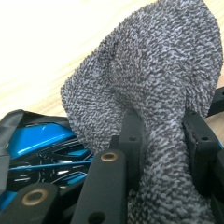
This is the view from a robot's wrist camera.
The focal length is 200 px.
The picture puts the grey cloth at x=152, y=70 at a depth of 3.1 in.
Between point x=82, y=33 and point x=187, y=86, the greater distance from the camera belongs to point x=82, y=33.
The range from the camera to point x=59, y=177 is 4.3 in.
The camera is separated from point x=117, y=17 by 8.6 in.
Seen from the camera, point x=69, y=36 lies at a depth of 7.8 in.
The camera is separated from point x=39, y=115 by 5.1 in.
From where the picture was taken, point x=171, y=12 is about 3.3 in away.
